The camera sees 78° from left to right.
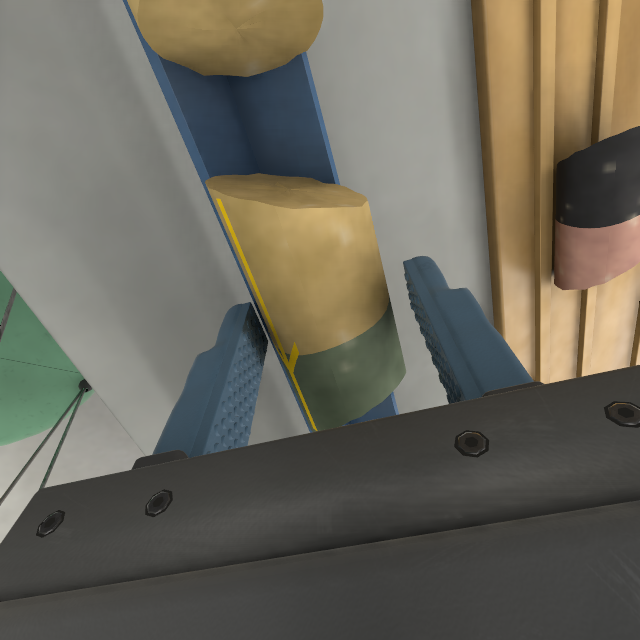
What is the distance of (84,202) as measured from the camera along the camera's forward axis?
0.161m

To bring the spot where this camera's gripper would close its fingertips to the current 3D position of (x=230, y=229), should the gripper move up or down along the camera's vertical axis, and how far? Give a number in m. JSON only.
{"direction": "up", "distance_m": 0.021}

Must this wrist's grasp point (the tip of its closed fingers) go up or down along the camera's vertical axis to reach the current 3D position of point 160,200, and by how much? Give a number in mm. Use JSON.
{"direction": "up", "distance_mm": 46}

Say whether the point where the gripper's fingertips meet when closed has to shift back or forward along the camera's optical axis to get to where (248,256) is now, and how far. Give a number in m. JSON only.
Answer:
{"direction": "back", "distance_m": 0.033}

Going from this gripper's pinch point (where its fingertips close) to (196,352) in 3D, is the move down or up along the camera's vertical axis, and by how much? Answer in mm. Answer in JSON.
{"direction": "down", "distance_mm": 24}

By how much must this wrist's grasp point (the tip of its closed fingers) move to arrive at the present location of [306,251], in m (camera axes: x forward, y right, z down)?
(-0.040, -0.008, -0.013)

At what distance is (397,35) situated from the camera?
7.12 inches

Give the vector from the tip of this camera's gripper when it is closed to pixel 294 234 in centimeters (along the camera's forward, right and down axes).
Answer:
(-4.3, -1.2, -1.8)

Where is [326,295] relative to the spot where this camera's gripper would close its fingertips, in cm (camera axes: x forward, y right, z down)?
(-3.2, -0.2, -0.1)

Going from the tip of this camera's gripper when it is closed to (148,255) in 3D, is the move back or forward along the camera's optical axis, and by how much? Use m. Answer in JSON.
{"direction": "forward", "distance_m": 0.025}

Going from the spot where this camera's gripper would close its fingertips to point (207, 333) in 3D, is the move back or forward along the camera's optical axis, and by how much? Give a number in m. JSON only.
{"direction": "forward", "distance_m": 0.051}

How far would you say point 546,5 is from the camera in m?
0.186

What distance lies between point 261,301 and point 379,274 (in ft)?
0.133

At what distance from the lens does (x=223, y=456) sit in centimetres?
6.9

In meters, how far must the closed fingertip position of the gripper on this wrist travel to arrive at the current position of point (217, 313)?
0.075

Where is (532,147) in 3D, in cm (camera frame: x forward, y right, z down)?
(22.1, 12.0, -9.8)

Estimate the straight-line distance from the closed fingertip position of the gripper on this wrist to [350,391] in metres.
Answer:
0.035

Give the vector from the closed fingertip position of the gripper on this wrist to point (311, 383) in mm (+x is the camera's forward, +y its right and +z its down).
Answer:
(-11, -8, 30)

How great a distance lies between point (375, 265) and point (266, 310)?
39mm

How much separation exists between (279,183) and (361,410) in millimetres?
86
